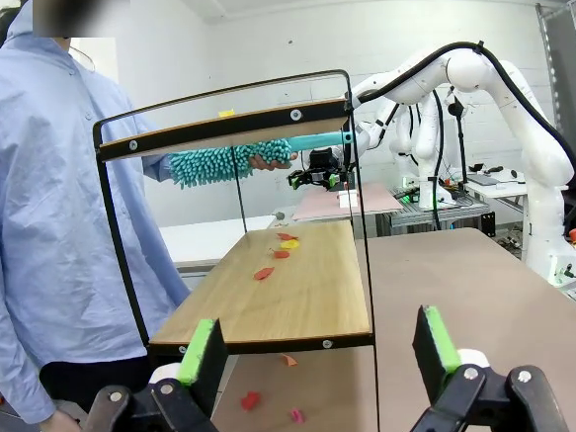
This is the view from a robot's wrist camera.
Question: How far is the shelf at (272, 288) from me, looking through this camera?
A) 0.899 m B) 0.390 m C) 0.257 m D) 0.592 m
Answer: B

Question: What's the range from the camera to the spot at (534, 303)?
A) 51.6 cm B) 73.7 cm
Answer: A

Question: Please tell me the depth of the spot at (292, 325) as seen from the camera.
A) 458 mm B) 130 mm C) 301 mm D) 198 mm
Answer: C

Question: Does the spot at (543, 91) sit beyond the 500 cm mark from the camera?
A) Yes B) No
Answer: B

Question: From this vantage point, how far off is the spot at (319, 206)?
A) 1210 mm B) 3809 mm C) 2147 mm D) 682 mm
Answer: C

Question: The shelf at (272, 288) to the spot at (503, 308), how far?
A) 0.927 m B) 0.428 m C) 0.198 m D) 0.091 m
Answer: B

